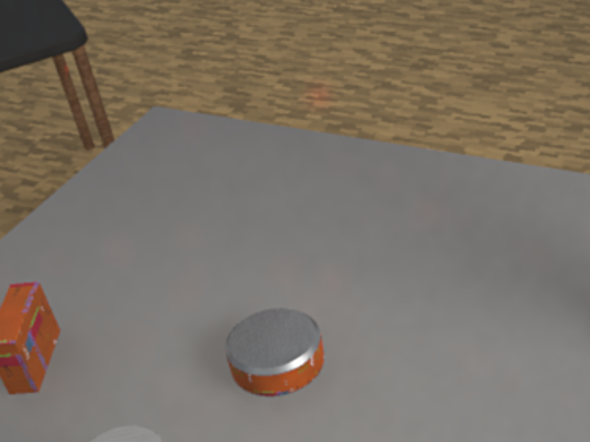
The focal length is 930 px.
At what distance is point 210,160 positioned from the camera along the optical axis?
3.740ft

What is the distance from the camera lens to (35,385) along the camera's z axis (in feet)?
2.787

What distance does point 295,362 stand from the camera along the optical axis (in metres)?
0.787

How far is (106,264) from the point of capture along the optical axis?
39.35 inches

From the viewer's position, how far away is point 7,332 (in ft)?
2.728

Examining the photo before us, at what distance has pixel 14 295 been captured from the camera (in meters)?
0.872

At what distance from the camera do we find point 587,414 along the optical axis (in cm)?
73.2

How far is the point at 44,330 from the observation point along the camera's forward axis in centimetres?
88.5

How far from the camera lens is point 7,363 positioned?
0.834m

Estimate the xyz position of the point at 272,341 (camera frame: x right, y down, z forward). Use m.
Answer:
(-0.020, 0.106, 0.811)
